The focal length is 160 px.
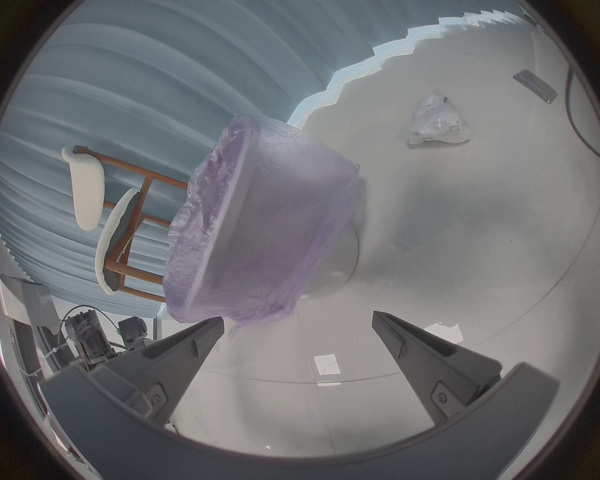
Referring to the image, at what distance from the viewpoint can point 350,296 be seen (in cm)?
26.2

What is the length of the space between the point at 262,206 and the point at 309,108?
66.6cm

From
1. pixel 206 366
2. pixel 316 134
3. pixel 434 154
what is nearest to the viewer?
pixel 434 154

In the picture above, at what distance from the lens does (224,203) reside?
0.268 feet

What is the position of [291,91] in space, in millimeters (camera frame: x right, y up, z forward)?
(-28, 561, 477)

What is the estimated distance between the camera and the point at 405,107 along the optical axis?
0.864 ft

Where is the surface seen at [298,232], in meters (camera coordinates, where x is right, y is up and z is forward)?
(-0.001, 0.005, 0.119)

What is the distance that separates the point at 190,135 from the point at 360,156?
0.577 m

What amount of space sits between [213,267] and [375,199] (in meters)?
0.283

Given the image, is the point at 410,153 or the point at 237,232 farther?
the point at 410,153

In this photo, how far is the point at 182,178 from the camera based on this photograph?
22.77 inches

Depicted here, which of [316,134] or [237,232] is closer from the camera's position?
[237,232]

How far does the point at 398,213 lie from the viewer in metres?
0.242

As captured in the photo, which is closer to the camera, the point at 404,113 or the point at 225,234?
the point at 225,234

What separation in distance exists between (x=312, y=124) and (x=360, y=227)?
43.1cm

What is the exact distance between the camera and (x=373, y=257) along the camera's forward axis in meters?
0.254

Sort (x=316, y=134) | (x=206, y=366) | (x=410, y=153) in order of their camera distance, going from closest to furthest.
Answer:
(x=410, y=153) < (x=316, y=134) < (x=206, y=366)

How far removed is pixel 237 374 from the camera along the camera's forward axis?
0.405 metres

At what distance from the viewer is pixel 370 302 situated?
0.237 m

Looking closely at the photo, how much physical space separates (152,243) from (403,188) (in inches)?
49.37

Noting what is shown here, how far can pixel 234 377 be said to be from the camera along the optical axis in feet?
1.347

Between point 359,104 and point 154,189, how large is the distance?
0.886m

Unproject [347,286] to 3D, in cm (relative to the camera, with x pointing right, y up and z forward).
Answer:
(8.5, -8.2, 27.1)
